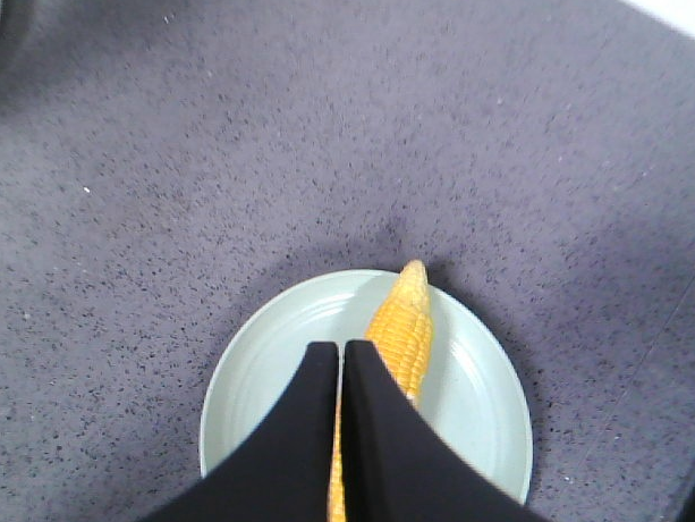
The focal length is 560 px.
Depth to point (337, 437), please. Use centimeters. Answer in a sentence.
The camera sees point (337, 437) at a depth of 11.8 centimeters.
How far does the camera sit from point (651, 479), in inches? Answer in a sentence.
Measured from the camera, point (651, 479) is 13.9 inches away.
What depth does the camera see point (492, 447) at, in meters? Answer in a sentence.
Point (492, 447) has a depth from the camera of 0.348 meters.
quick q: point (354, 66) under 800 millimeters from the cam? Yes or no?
Yes
